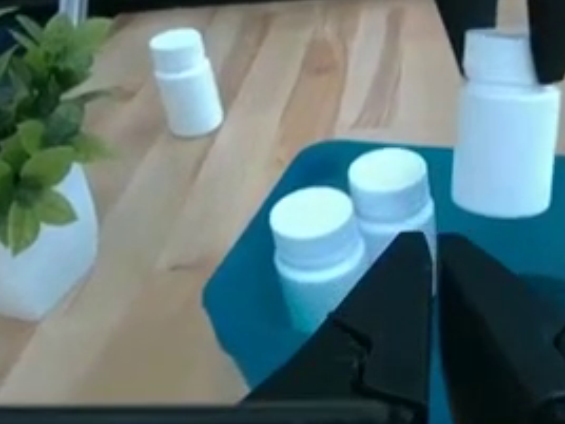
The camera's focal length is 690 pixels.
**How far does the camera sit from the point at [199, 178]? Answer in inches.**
18.2 in.

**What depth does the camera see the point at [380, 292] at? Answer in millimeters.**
82 mm.

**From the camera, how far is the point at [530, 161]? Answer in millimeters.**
250 mm.

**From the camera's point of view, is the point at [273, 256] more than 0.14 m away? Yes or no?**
Yes.

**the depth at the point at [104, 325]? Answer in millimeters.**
365 mm.

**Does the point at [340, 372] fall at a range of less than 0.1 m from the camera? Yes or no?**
Yes.

